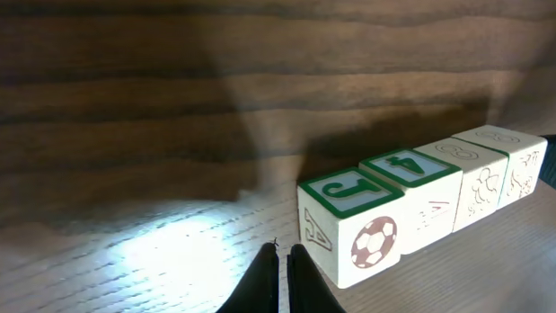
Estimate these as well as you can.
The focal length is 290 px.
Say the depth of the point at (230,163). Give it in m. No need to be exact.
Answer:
0.10 m
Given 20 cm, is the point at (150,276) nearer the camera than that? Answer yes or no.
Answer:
yes
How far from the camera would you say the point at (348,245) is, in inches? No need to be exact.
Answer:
4 in
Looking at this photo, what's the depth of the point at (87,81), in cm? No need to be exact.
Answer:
8 cm
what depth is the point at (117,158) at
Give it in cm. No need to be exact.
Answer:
9 cm
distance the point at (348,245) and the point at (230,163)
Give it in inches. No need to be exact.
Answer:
2 in
